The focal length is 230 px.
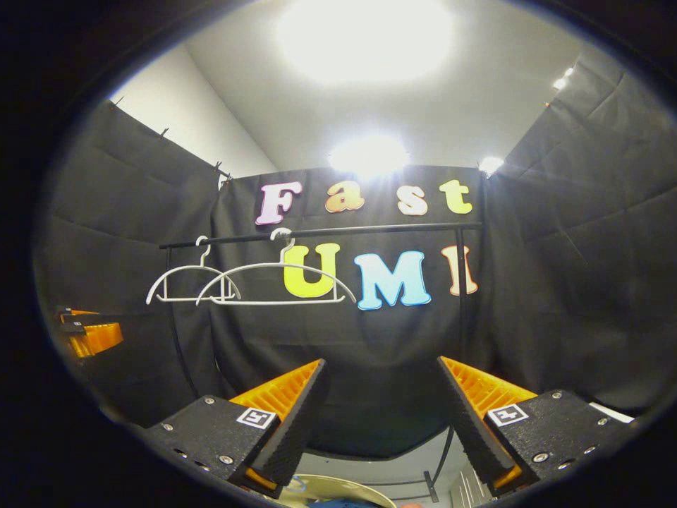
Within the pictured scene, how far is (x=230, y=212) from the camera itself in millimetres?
1336

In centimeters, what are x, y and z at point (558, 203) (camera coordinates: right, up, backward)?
(73.2, 21.1, -47.8)

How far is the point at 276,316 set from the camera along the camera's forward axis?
3.432 ft

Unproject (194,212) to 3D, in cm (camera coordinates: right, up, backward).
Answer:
(-88.4, 28.2, -114.1)

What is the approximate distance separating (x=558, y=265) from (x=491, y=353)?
634 mm

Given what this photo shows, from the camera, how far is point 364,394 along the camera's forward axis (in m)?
0.880

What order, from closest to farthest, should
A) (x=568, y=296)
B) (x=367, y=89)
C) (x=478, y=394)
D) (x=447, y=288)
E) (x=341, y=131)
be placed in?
(x=478, y=394), (x=568, y=296), (x=447, y=288), (x=367, y=89), (x=341, y=131)

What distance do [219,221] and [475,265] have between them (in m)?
1.526

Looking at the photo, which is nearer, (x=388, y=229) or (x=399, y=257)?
(x=388, y=229)

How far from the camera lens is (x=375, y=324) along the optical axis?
3.211 feet

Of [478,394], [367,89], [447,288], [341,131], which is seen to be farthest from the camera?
[341,131]

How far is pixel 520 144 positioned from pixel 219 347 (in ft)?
6.186

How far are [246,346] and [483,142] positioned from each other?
11.024 ft

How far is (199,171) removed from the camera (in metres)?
1.177

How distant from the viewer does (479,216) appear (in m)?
1.107

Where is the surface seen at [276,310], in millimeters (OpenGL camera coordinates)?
(-315, -309, -1055)

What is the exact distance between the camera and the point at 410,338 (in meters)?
0.937

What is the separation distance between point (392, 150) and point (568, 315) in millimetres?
2912

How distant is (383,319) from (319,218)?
681mm

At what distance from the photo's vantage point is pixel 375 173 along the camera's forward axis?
1.302 meters

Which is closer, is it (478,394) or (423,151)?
(478,394)

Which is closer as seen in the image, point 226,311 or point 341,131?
point 226,311

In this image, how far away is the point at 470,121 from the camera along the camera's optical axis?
1840mm
